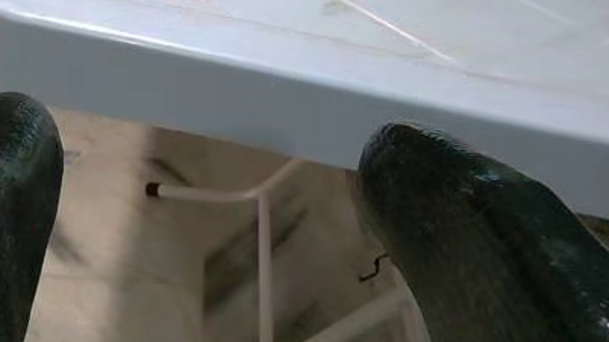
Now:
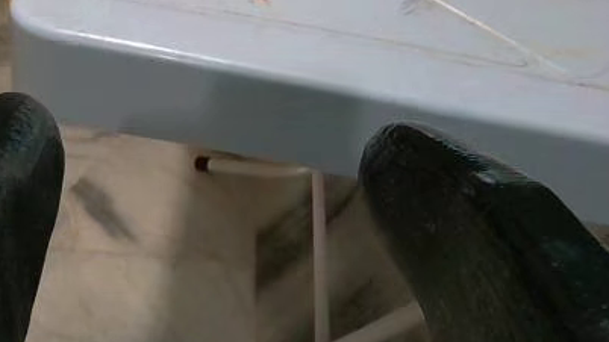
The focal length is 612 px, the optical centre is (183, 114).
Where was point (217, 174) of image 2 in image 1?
[167, 200]
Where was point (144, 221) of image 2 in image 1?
[94, 245]
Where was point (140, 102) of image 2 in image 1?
[92, 81]
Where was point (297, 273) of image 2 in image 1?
[243, 295]
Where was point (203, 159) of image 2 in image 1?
[154, 185]
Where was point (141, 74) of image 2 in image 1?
[94, 55]
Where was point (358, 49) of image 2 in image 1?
[283, 39]
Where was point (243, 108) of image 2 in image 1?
[183, 87]
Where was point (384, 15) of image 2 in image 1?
[307, 15]
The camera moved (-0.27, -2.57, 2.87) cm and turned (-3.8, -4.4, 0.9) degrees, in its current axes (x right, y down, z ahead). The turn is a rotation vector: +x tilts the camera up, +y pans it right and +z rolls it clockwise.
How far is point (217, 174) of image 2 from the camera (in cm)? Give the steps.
In image 1: (167, 200)
Lens distortion: small
With the camera's turn undone = (167, 200) rotated by (3.8, 4.4, -0.9) degrees = (215, 159)
Disparity in y = 159 - 174 = -15 px
Pixels from centre = 159 - 114 = 45 px
Depth = (focal length * move down - pixels from centre * move ahead) / disparity = (612 * (-2.57) - 45 * 2.87) / (-15) = (-1572.84 - 129.15) / (-15) = -1701.99 / (-15) = 113.5 cm
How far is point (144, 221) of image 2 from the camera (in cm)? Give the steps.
In image 1: (94, 245)
Lens distortion: small
With the camera's turn undone = (94, 245) rotated by (3.8, 4.4, -0.9) degrees = (144, 203)
Disparity in y = 203 - 221 = -18 px
Pixels from centre = 203 - 114 = 89 px
Depth = (focal length * move down - pixels from centre * move ahead) / disparity = (612 * (-2.57) - 89 * 2.87) / (-18) = (-1572.84 - 255.43) / (-18) = -1828.27 / (-18) = 101.6 cm
